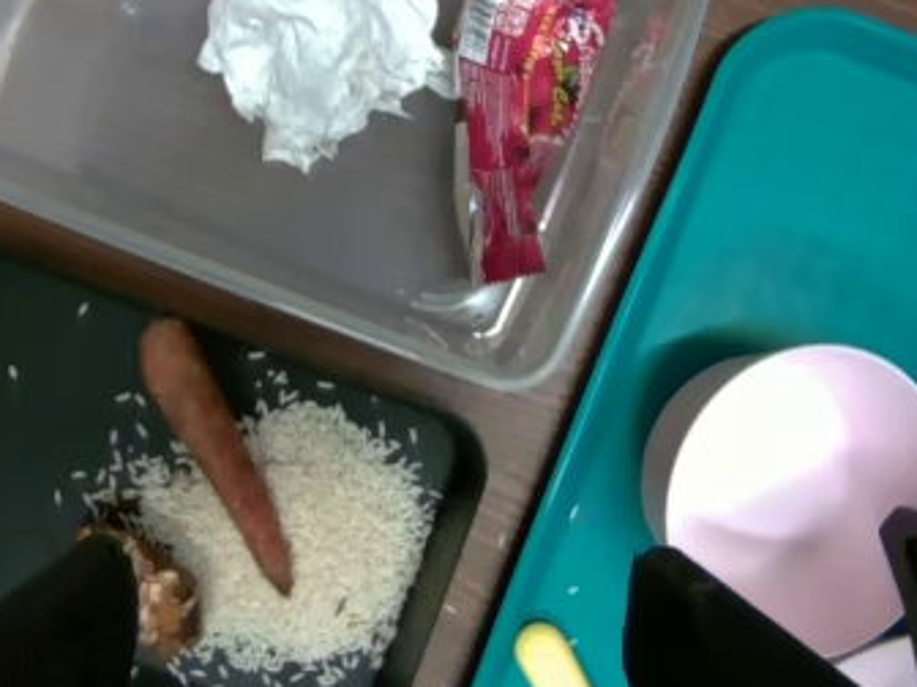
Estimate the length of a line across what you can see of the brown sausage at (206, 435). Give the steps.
Physical size ~ 12.8 cm
Edge pixels: (150, 323), (287, 596)
Apparent size = sqrt((287 - 150)**2 + (596 - 323)**2) = 305 px
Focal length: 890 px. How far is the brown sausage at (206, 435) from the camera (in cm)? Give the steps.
Depth = focal length * physical size / apparent size = 890 * 12.8 / 305 = 37.4 cm
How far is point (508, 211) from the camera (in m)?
0.349
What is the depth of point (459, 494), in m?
0.386
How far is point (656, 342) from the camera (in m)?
0.388
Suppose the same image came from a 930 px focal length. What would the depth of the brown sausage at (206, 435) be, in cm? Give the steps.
Depth = focal length * physical size / apparent size = 930 * 12.8 / 305 = 39.0 cm
